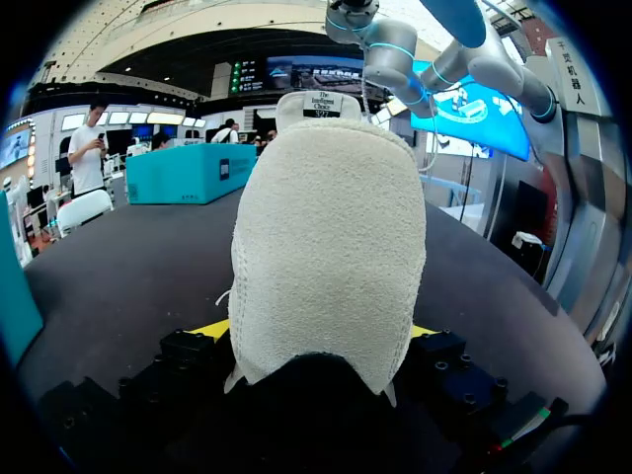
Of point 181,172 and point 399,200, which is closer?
point 399,200

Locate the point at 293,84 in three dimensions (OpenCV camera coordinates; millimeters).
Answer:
(-641, -4939, 5175)

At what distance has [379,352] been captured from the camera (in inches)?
2.27

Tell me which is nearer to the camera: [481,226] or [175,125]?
[481,226]

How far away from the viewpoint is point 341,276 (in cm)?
5.7

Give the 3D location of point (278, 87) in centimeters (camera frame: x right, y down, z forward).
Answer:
(-112.1, -491.3, 525.3)

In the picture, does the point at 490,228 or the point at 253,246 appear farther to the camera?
the point at 490,228

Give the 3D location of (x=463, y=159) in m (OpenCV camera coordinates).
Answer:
(2.682, -1.482, 2.834)

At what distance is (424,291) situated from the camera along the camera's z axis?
7.40 inches

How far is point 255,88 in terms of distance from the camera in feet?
17.290

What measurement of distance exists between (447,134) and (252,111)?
6.498 m

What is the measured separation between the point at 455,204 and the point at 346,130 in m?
3.145

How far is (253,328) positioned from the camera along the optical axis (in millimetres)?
60

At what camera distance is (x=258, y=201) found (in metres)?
0.060

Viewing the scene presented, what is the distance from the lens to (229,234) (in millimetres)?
284

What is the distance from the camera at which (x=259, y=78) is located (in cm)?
509.7

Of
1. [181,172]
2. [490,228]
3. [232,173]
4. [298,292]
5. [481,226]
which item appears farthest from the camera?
[481,226]

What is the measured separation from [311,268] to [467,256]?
0.332m

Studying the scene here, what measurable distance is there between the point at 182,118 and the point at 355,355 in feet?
26.779

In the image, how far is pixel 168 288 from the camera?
15.9 centimetres

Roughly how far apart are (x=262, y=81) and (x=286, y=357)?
7493 mm

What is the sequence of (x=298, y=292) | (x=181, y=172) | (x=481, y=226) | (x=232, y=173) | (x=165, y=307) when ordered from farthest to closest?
(x=481, y=226) > (x=232, y=173) > (x=181, y=172) > (x=165, y=307) > (x=298, y=292)

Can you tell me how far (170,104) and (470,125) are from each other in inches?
309.88
